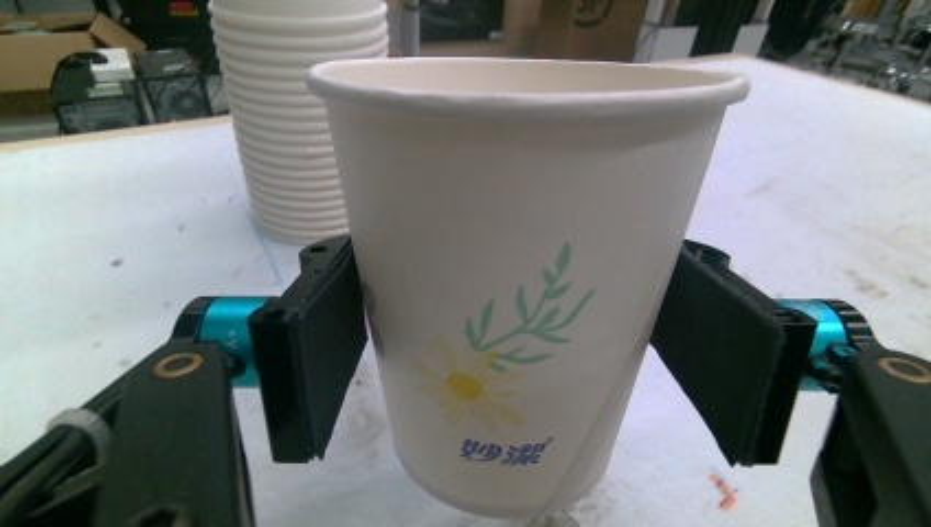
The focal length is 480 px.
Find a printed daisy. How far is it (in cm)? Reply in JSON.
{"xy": [464, 383], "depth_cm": 8.0}
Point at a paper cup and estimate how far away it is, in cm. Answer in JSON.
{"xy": [525, 163], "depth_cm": 5.8}
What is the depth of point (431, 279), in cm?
7.2
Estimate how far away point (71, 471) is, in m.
0.056
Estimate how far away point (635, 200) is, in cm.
6.4
